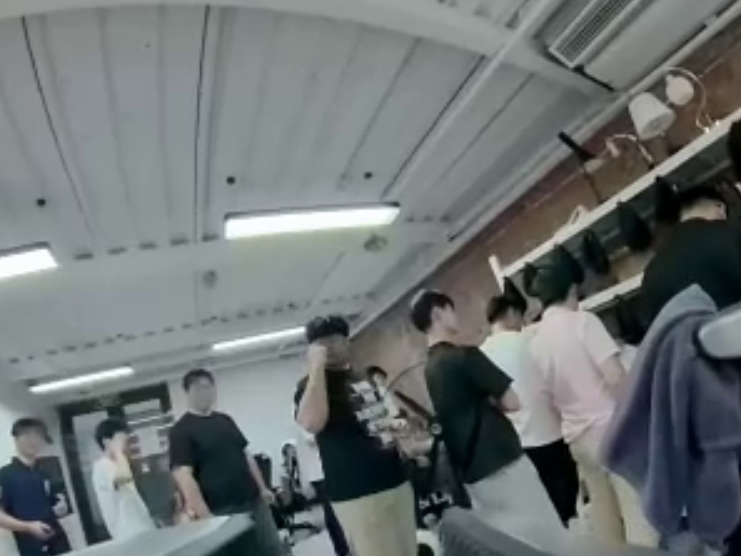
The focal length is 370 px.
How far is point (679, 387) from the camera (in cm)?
18.3
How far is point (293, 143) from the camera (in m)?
2.14
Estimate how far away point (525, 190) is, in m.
2.89
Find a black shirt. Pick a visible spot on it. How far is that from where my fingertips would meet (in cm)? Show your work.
Where the fingertips would meet: at (379, 506), depth ≈ 11.0 cm
Black shirt: at (467, 387), depth ≈ 149.9 cm
Ahead = object depth - fingertip depth = 149.9 - 11.0 = 138.9 cm
Right of the fingertips ≈ 45.9 cm
Down from the fingertips ≈ 16.7 cm
Total distance = √(ahead² + right² + down²) = √(138.9² + 45.9² + 16.7²) = 147.2 cm
